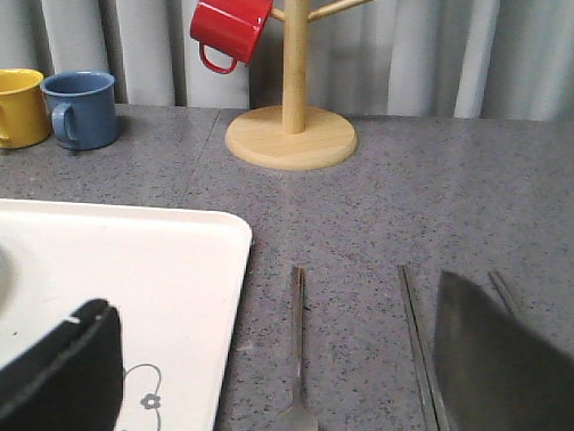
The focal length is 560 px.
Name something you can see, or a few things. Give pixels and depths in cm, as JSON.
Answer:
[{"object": "fork", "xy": [298, 377], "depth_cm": 35.3}]

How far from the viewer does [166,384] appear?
34.4 centimetres

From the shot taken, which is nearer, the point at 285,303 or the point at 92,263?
the point at 285,303

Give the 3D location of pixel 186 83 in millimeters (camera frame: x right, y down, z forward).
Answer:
(-131, -171, 716)

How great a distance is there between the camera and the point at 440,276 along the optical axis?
1.436 feet

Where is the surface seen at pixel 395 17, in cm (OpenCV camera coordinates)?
(12.6, -22.8, 64.2)

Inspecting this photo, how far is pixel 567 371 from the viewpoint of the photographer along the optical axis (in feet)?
0.274

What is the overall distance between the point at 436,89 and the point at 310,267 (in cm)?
35.8

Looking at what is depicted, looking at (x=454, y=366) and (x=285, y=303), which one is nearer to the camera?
(x=454, y=366)

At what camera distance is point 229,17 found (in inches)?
21.29

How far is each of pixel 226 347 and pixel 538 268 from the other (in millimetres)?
254

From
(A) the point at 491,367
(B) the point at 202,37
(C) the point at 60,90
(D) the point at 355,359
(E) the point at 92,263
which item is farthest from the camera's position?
(C) the point at 60,90

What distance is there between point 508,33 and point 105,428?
67.4 centimetres

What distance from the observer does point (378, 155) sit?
60.6 centimetres

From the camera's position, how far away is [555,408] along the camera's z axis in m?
0.076

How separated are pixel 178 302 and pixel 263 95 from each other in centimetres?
38.5

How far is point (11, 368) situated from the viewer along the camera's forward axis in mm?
86

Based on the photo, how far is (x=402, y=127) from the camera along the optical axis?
2.187ft
